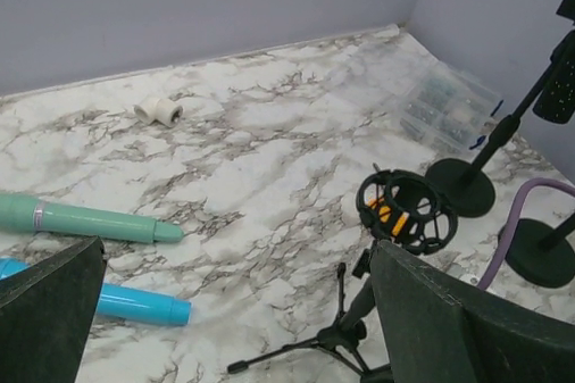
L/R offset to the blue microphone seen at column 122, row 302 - Left by 0.14 metres
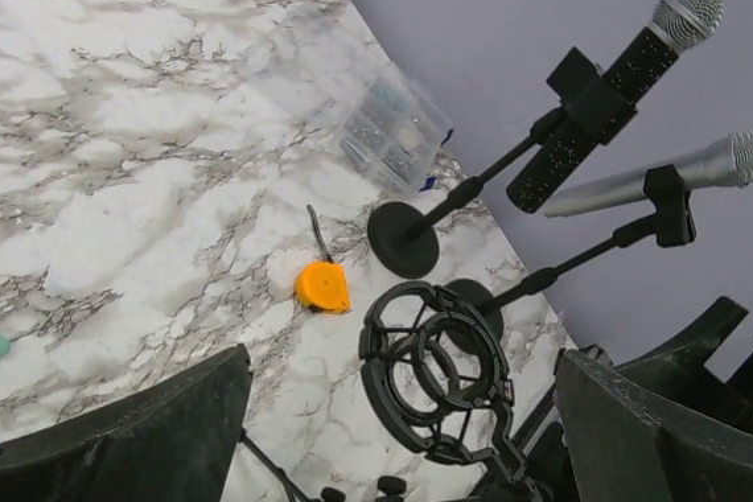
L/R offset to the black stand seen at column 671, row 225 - Right by 0.25 metres
